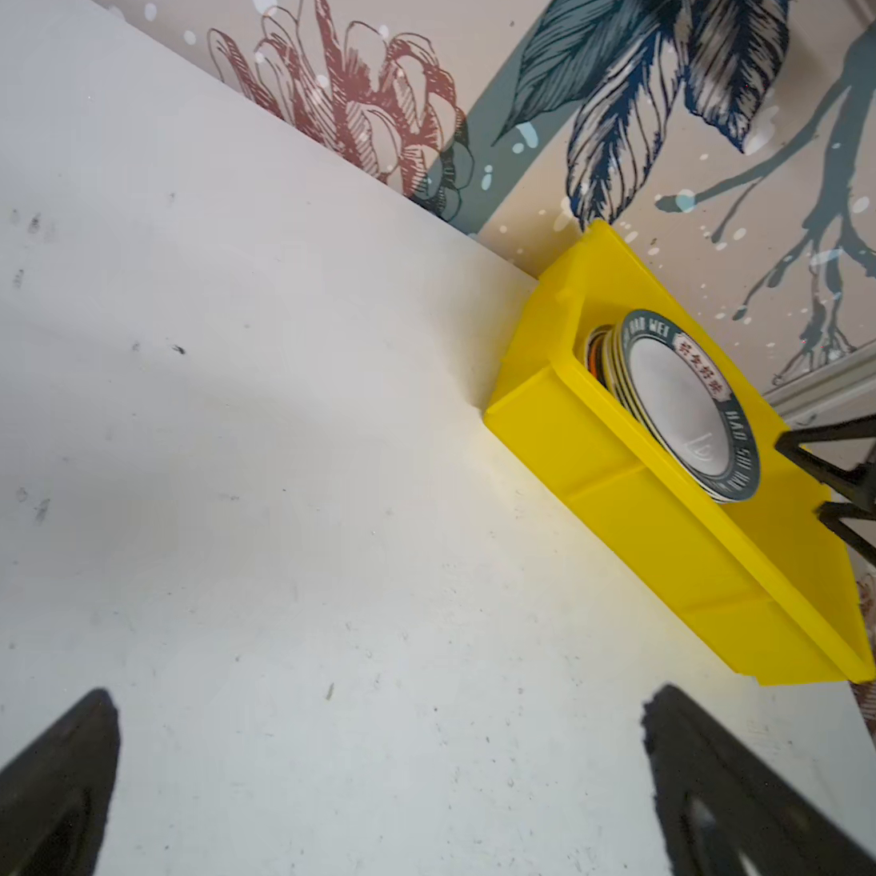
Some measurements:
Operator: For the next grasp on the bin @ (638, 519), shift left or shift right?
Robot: Right
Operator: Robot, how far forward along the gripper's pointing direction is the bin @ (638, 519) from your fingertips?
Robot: About 28.2 cm
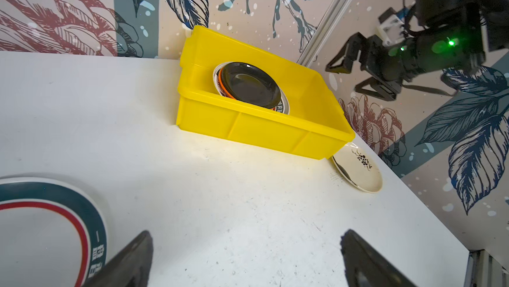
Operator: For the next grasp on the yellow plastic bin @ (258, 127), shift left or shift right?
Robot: Right
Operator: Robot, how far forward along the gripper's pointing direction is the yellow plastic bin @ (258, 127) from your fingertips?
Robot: About 27.1 cm
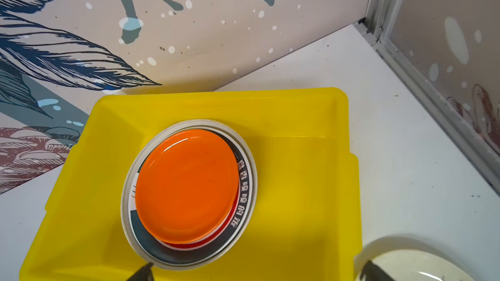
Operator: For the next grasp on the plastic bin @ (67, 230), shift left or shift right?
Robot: Left
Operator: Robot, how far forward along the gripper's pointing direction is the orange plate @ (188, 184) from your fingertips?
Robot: About 19.7 cm
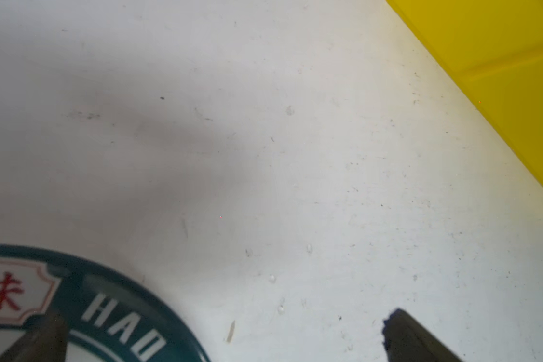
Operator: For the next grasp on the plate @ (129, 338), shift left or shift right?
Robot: Left
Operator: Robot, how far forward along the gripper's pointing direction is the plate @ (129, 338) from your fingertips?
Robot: About 1.1 cm
